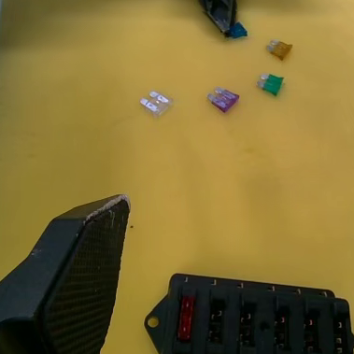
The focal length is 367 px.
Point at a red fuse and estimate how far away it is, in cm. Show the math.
Location: (187, 316)
Edge pixels: (183, 341), (188, 296)
Size in the image = √((188 − 183)² + (341 − 296)²) = 45 px
Real size ≈ 2.0 cm
Distance from the camera = focal length × real size / size in the image = 367 × 2.0 / 45 = 16.3 cm
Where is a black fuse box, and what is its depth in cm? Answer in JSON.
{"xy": [253, 331], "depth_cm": 17.0}
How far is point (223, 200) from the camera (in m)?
0.227
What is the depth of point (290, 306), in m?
0.175
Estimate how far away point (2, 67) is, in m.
0.262
